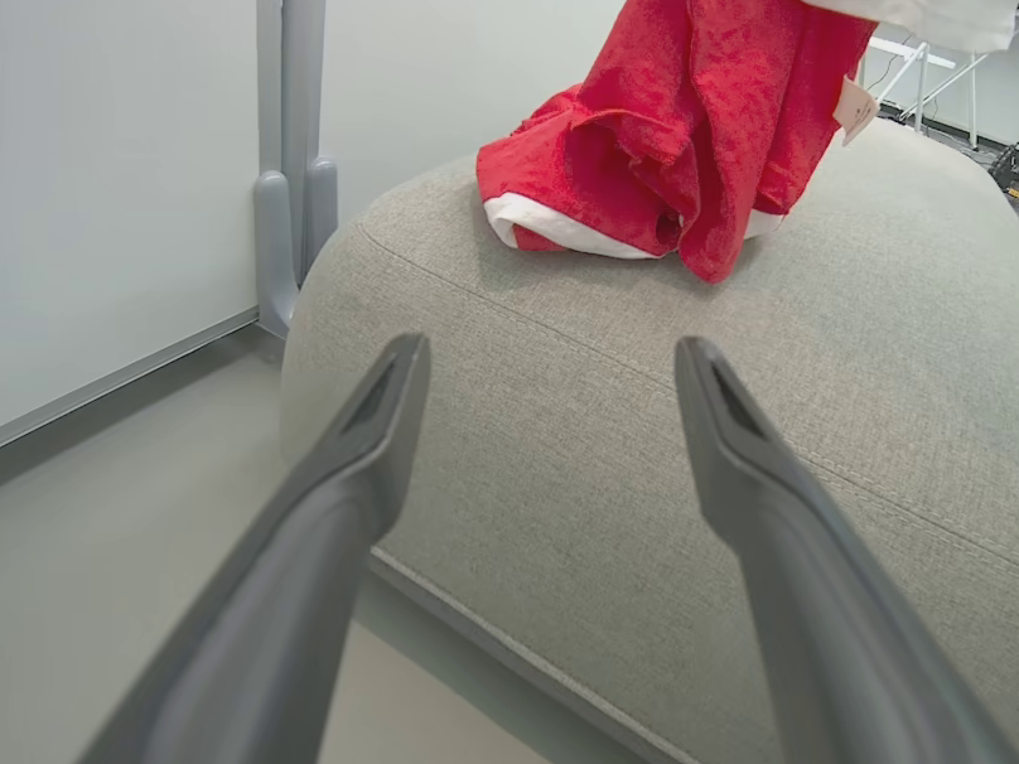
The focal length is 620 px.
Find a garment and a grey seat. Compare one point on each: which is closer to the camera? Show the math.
Garment: pixel (658, 163), depth ≈ 31.9 cm
Grey seat: pixel (888, 318), depth ≈ 37.1 cm
Compare the depths: 31.9 < 37.1
Closer to the camera: garment
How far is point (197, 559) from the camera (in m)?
0.520
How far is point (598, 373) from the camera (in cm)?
33.0
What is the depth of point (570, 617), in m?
0.366
